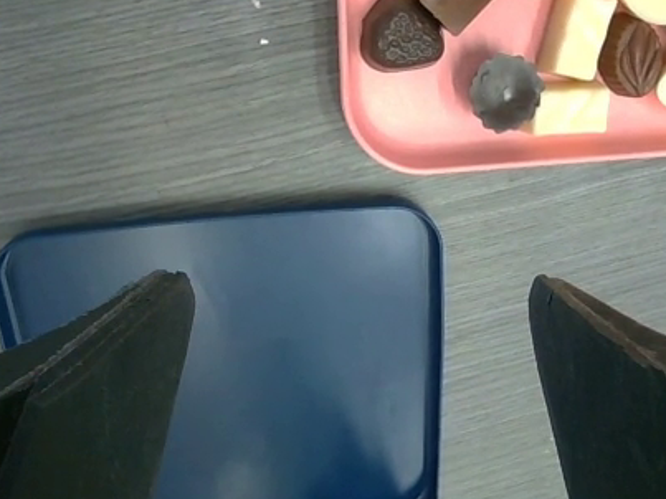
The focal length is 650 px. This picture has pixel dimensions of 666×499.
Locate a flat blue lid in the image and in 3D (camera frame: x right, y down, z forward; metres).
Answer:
(240,369), at (-0.042, 0.055, 0.306)

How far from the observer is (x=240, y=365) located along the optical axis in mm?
305

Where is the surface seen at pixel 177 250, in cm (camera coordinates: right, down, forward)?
(-6.5, 0.0, 27.8)

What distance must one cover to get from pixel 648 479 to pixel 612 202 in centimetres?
23.1

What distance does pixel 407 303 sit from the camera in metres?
0.302

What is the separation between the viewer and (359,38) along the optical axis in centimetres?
24.8

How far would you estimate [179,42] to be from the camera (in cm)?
24.4

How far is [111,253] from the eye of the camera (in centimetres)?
27.5

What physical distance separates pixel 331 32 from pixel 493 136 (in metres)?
0.081

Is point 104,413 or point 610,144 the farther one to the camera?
point 610,144

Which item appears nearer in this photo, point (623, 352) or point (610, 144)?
point (623, 352)

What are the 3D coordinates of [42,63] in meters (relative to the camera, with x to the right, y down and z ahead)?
(-0.107, -0.069, 0.241)

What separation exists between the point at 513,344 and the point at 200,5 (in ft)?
0.694

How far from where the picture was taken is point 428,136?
26.8cm

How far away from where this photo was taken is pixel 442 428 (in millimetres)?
336

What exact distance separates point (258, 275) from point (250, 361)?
1.73 inches

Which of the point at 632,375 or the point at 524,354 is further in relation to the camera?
the point at 524,354

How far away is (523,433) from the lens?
345mm
